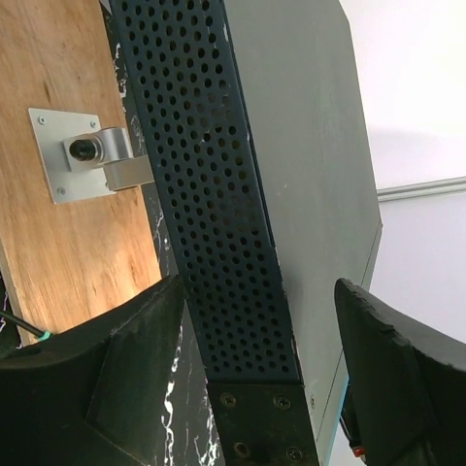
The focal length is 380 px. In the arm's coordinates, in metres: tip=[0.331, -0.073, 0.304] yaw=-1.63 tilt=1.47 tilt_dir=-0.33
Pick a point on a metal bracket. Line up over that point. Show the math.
Metal bracket: pixel (90, 162)
Spot straight below the gripper: (258, 285)
Gap right in the picture: about 0.119 m, after correcting for the viewing angle (in raw pixels, the point is left of the landing spot)
Gap up in the picture: about 0.196 m
Picture right, in the arm's axes = (cos(yaw), sin(yaw)) = (cos(-1.63), sin(-1.63)) = (-0.059, -0.998)
Picture up, in the arm's axes = (-sin(yaw), cos(yaw)) = (0.998, -0.059)
Move = gap right * picture right + gap up * picture up = 0.119 * (-0.059, -0.998) + 0.196 * (0.998, -0.059) = (0.189, -0.130) m
New position = tip + move = (0.331, -0.073) + (0.189, -0.130) = (0.520, -0.203) m
Distance to move = sqrt(0.189^2 + (-0.130)^2) = 0.229 m
Already lined up (within 0.02 m)? 0.229 >= 0.02, so no
